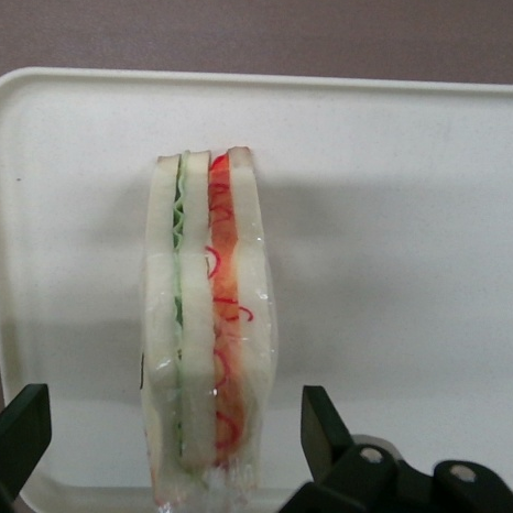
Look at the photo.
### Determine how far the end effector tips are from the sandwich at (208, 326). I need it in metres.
approx. 0.029 metres

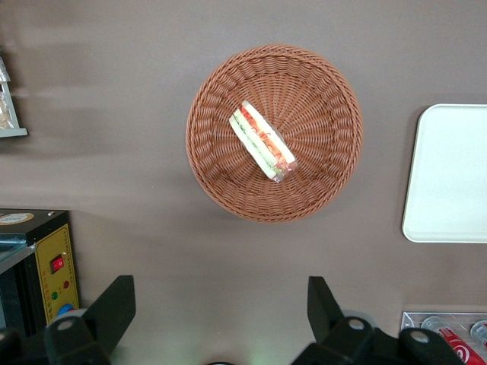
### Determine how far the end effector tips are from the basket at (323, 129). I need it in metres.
approx. 0.422 metres

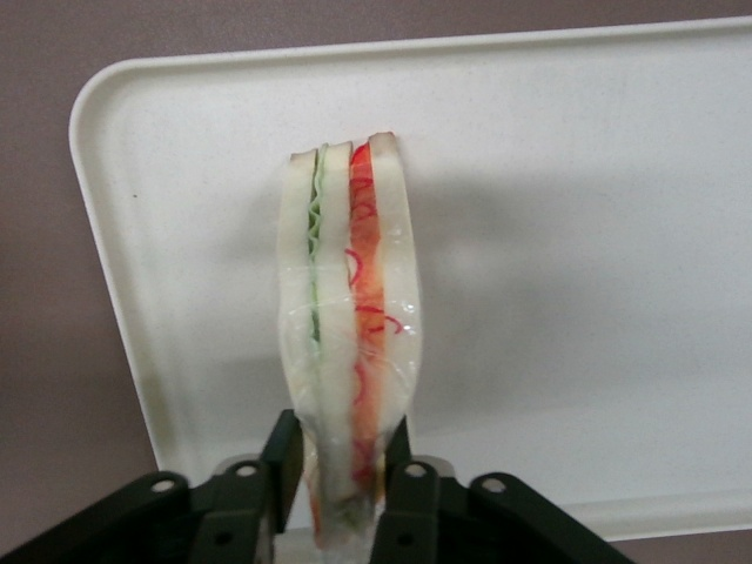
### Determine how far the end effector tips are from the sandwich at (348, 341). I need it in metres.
approx. 0.049 metres

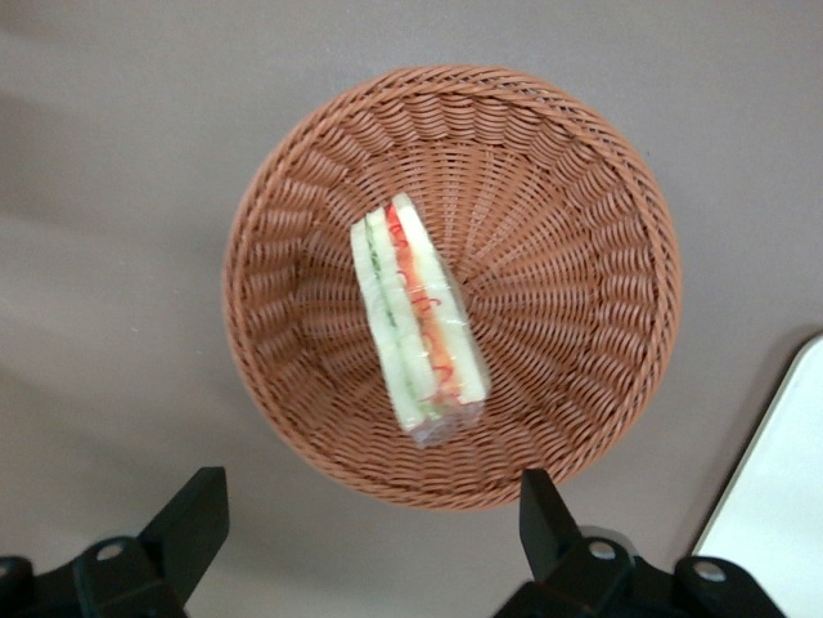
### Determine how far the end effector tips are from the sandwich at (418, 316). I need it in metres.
approx. 0.128 metres

